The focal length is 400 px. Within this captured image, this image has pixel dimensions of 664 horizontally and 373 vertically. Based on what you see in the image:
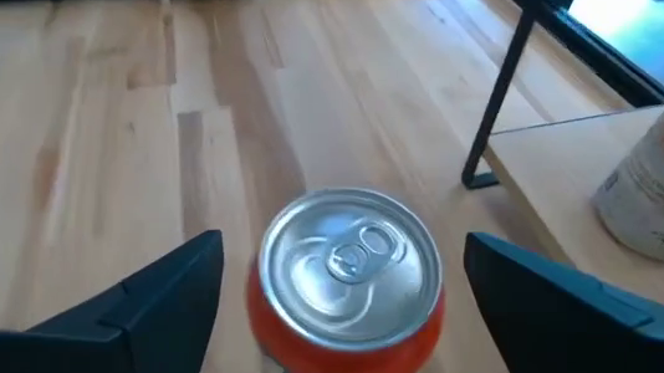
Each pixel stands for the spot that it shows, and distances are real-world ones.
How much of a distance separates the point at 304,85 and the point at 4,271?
0.263 metres

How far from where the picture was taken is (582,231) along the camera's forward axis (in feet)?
0.760

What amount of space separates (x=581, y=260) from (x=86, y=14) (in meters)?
0.504

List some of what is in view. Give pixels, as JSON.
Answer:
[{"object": "red can", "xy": [348, 266]}]

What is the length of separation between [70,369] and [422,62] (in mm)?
405

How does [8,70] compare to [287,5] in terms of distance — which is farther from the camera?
[287,5]

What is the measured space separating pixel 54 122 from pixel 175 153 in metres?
0.111

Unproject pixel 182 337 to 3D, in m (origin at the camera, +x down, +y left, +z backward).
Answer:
(0.029, 0.029, -0.077)

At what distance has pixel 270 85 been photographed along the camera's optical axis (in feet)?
1.198

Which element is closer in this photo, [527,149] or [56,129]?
[527,149]

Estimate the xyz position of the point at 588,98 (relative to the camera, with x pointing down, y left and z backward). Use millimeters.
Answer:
(-83, -241, -385)

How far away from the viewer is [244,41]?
1.339 feet

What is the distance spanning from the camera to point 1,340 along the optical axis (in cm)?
3.7

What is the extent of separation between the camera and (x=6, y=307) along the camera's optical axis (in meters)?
0.221

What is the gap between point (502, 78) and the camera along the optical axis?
240mm

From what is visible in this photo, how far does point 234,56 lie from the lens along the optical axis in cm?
39.1

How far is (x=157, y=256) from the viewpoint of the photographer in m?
0.250
